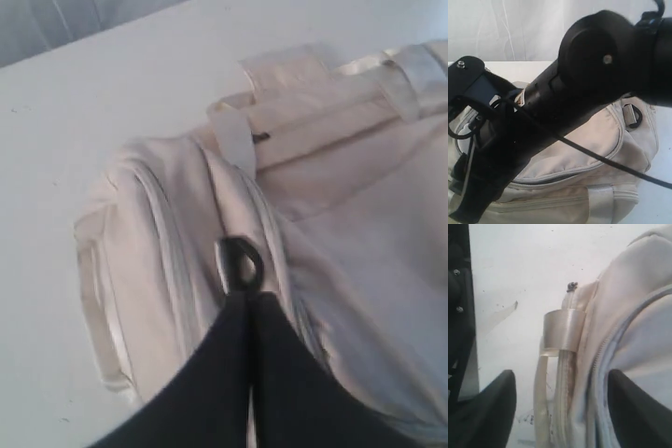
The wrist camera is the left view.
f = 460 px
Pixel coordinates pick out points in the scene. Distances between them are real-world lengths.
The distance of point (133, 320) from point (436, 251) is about 12 inches.
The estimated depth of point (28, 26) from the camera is 23 inches.
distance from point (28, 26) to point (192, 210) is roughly 16 inches
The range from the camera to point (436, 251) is 17 inches.
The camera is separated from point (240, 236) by 12 inches.
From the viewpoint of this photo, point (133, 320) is 17 inches away.
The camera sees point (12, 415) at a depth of 18 inches.
